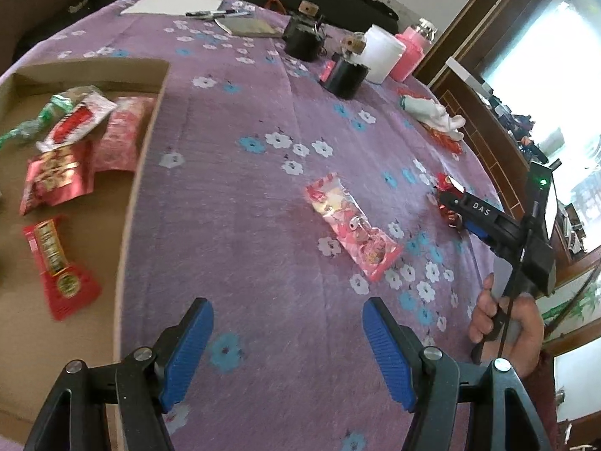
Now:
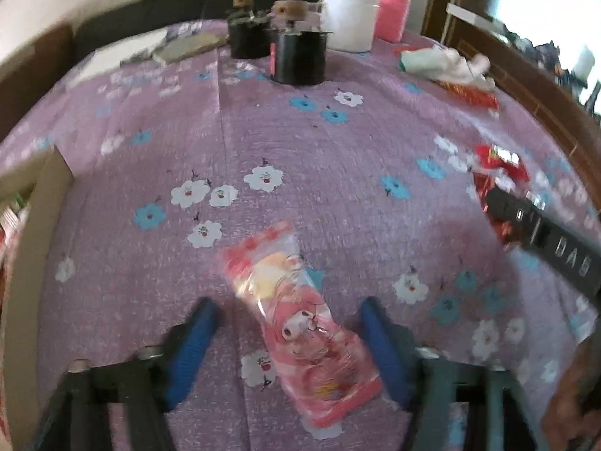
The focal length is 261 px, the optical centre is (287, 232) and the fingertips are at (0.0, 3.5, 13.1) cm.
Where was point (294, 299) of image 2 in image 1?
[353, 211]
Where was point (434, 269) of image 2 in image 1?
[407, 225]
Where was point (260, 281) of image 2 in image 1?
[332, 201]
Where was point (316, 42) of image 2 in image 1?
[361, 72]
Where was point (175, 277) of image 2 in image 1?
[277, 186]
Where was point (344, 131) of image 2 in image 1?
[364, 136]
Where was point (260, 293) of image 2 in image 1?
[333, 207]
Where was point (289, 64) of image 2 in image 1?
[337, 80]
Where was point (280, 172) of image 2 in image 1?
[331, 148]
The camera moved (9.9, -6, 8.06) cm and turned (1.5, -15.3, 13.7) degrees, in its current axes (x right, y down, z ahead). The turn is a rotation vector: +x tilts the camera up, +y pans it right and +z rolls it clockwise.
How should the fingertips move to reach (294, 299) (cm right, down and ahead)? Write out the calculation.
Same point in image 1: (353, 211)
Lens distortion: small
With the camera's turn undone = (353, 211) rotated by (-1.5, 15.3, -13.7) degrees = (426, 190)
Shift in x = 426 - 294 = 132 px
Pixels from centre = 426 - 287 = 139 px
Depth = (focal length * move right - pixels from centre * move ahead) / shift = (261 * 9.9 - 139 * 8.06) / 132 = (2583.9 - 1120.34) / 132 = 1463.56 / 132 = 11.1 cm
Right of the camera = (x - centre x) * depth / focal length = (294 - 287) * 11.1 / 261 = 0.3 cm
Down from the camera = (y - centre y) * depth / focal length = (299 - 232) * 11.1 / 261 = 2.8 cm
Offset = (right, down, depth) - fingertips = (0.3, 2.8, 11.1) - (0.0, 3.5, 13.1) = (0.3, -0.7, -2.0) cm
Is that point where the fingertips would close? maybe
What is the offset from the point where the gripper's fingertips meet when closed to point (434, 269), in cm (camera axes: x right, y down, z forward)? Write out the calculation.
Same point in image 1: (407, 225)
Lens distortion: too large to triangulate
Estimated depth: about 13.5 cm
Right of the camera: about 8.6 cm
Down from the camera: about 2.2 cm
Offset = (right, down, depth) - fingertips = (8.6, 2.2, 13.5) - (0.0, 3.5, 13.1) = (8.6, -1.3, 0.4) cm
Is that point where the fingertips would close? no
